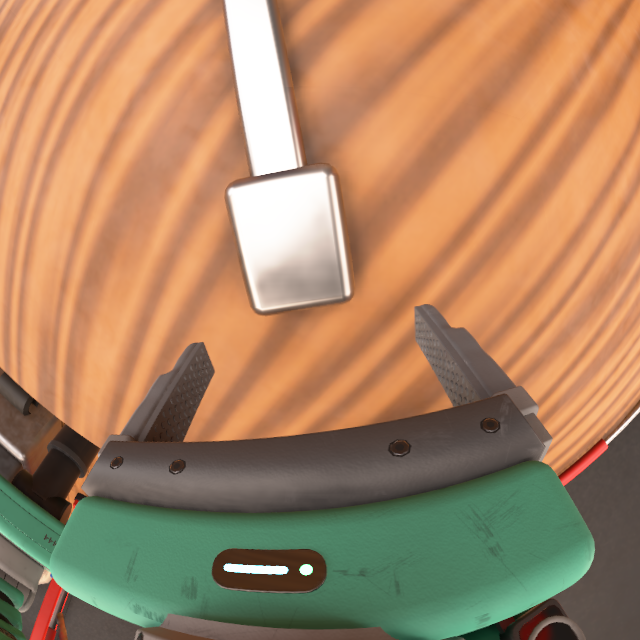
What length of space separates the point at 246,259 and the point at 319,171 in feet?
0.219

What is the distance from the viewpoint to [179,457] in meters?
0.061

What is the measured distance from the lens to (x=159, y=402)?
4.15 inches

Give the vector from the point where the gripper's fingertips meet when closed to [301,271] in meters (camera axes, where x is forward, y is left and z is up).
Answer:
(0.022, 0.005, 0.040)

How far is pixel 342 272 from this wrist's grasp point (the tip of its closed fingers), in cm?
5.0

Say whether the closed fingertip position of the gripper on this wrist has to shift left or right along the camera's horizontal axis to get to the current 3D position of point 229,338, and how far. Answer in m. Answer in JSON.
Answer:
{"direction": "left", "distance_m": 0.062}

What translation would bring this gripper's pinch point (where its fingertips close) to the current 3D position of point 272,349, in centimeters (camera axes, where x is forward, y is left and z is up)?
(6.8, 3.0, -1.1)

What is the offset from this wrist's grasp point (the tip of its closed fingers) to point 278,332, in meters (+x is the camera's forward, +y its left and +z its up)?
(0.062, 0.024, 0.002)

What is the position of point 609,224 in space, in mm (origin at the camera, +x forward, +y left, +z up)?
(172, -268, 89)

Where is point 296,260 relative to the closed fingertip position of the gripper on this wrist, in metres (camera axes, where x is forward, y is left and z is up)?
(0.019, 0.008, 0.046)

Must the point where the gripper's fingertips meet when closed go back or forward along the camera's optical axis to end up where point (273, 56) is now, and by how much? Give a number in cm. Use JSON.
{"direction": "back", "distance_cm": 3.0}

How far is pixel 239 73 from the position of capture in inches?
4.98

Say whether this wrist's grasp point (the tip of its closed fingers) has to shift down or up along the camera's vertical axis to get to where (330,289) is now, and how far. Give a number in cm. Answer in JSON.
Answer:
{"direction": "up", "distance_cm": 2.9}

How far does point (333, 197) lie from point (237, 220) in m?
0.057

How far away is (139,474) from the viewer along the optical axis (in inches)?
2.21

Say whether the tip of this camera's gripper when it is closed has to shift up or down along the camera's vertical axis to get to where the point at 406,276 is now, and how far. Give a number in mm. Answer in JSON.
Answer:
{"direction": "up", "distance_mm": 41}

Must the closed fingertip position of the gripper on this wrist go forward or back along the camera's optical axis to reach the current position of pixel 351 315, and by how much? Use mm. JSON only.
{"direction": "forward", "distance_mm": 57}

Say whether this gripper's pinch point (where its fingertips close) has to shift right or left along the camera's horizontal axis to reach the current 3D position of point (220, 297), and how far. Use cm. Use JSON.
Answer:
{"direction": "left", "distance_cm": 6.4}

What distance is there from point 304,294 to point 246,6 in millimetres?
194

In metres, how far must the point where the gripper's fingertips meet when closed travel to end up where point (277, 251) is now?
0.057
